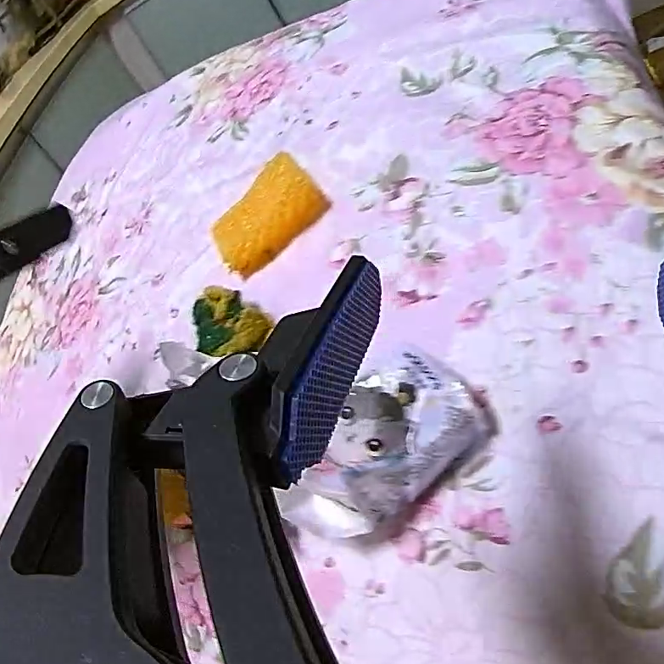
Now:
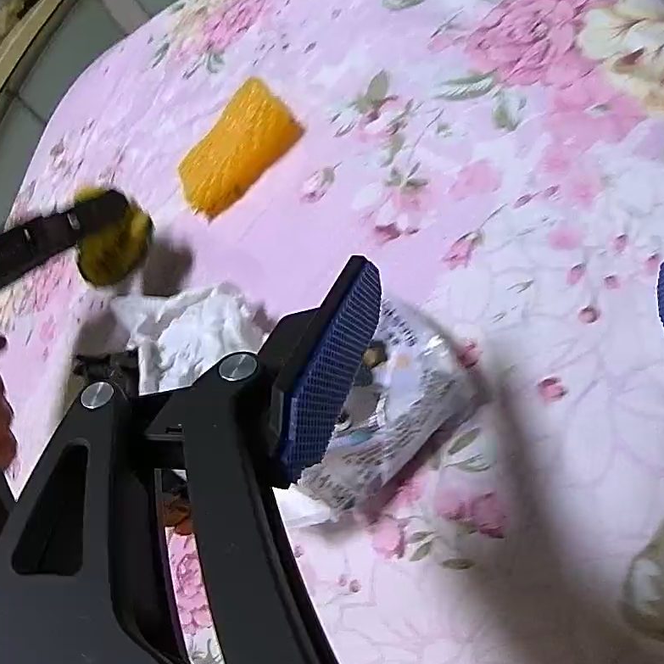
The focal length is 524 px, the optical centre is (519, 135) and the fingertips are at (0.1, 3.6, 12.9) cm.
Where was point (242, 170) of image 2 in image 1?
[276, 236]
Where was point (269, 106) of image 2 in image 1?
[301, 181]
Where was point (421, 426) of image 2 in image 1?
[444, 453]
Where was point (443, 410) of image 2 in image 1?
[462, 440]
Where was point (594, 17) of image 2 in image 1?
[588, 113]
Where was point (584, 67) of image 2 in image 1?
[578, 159]
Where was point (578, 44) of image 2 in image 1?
[574, 138]
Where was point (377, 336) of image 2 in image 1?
[405, 375]
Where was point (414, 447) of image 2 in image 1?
[437, 470]
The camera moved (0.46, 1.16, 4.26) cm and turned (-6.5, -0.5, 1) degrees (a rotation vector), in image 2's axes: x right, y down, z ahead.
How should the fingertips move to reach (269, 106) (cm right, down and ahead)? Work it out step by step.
In image 1: (301, 181)
Lens distortion: too large to triangulate
Estimated depth ≈ 26.4 cm
Right of the camera ≈ -13.7 cm
Down from the camera ≈ -1.6 cm
From the fingertips = (right, down, depth) − fingertips = (-13.7, -1.6, 26.4) − (0.1, 3.6, 12.9) = (-13.8, -5.2, 13.5) cm
Between the fingers? no
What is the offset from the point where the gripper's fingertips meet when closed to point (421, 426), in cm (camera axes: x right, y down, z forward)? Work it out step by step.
In image 1: (444, 453)
Lens distortion: too large to triangulate
Estimated depth ≈ 13.7 cm
Right of the camera ≈ -2.9 cm
Down from the camera ≈ 8.7 cm
From the fingertips = (right, down, depth) − fingertips = (-2.9, 8.7, 13.7) − (0.1, 3.6, 12.9) = (-3.0, 5.1, 0.8) cm
Between the fingers? no
